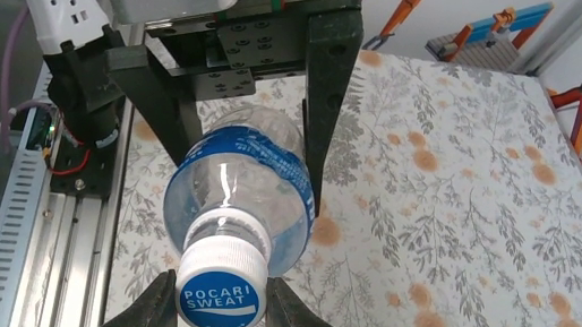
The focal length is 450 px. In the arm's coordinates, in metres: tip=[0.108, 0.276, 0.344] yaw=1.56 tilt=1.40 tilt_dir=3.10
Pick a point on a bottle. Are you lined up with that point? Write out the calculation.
Bottle: pixel (242, 187)
Where the gripper would land, going straight down: (223, 286)
Gap right in the picture ≈ 0.007 m
Gap up in the picture ≈ 0.038 m
Picture right, in the arm's axes = (cos(yaw), sin(yaw)) = (cos(1.56), sin(1.56)) = (0.011, 1.000)
Picture up, in the arm's axes = (-sin(yaw), cos(yaw)) = (-1.000, 0.011)
Move = gap right · picture right + gap up · picture up = 0.007 · (0.011, 1.000) + 0.038 · (-1.000, 0.011) = (-0.038, 0.007) m
Goal = tip + move = (0.108, 0.276) + (-0.038, 0.007) = (0.070, 0.283) m
Length of the move = √((-0.038)² + 0.007²) = 0.039 m
Lined up (within 0.02 m)? 0.039 ≥ 0.02, so no
